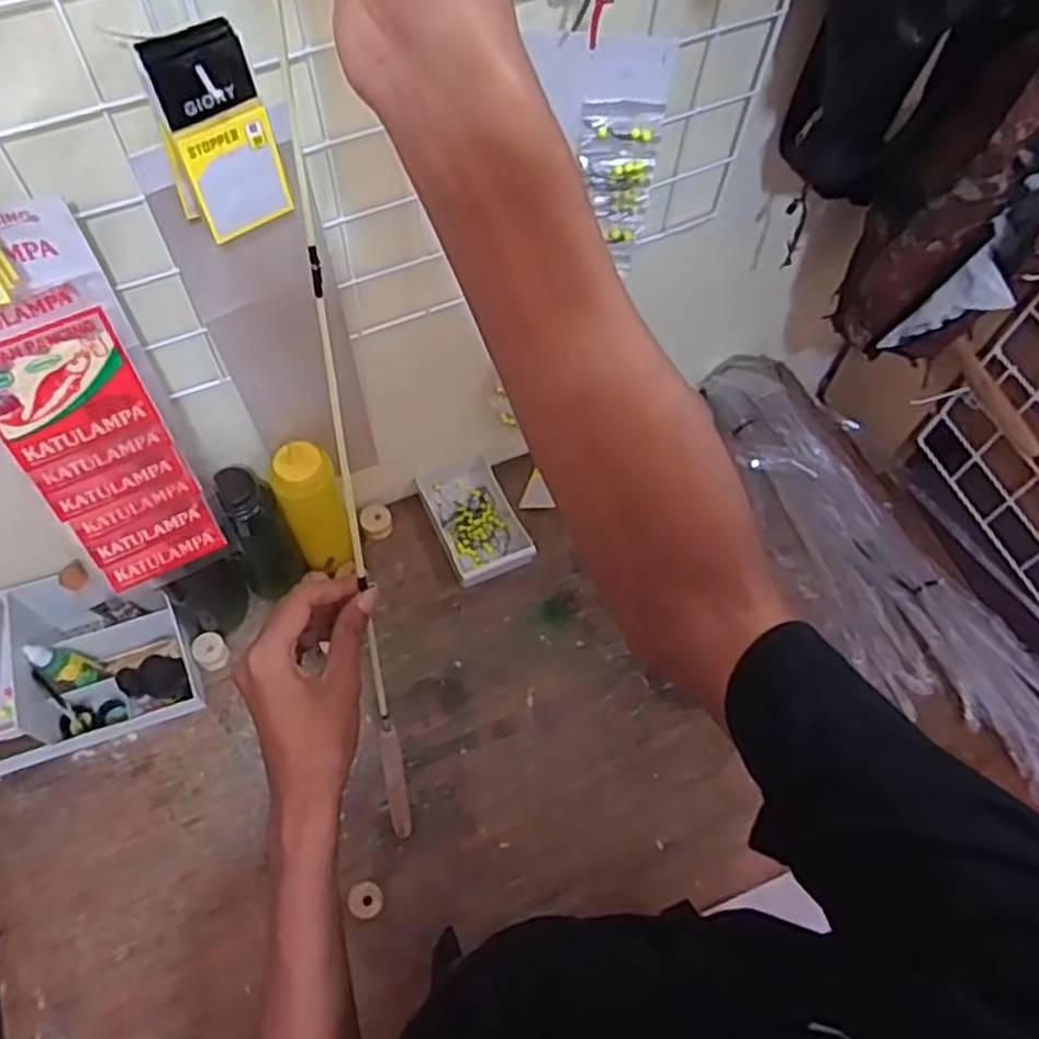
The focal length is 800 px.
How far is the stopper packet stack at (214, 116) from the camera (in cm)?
42.4
